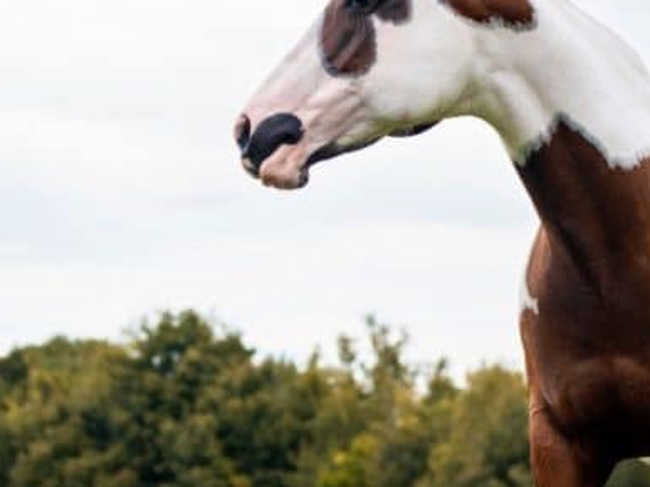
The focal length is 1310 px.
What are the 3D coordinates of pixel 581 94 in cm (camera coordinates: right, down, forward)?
(93, -54, 471)

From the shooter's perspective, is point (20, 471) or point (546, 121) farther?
point (20, 471)

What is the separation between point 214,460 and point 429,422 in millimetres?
10250

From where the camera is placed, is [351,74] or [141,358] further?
[141,358]

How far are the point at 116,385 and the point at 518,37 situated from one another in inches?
2078

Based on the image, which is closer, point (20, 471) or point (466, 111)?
point (466, 111)

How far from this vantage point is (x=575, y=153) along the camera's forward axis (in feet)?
15.4

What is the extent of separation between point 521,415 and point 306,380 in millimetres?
11170

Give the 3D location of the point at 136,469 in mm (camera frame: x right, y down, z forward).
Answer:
(-7706, 9266, 54152)

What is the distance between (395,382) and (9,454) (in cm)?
1841

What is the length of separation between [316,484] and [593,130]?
4914 centimetres

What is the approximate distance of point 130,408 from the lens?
55.6 metres

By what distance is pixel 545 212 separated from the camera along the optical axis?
186 inches

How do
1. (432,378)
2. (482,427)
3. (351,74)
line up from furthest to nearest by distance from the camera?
1. (432,378)
2. (482,427)
3. (351,74)

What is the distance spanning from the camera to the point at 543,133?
468 centimetres

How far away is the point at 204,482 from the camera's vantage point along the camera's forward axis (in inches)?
2036

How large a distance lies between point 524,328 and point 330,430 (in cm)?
5120

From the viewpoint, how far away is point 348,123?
4.39 metres

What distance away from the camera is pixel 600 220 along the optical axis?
467cm

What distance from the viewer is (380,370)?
64.0 m

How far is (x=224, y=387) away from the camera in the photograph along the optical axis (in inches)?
2199

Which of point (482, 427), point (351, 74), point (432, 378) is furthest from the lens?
point (432, 378)

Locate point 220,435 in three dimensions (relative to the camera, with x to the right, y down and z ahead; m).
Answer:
(-4.32, 8.01, 54.85)
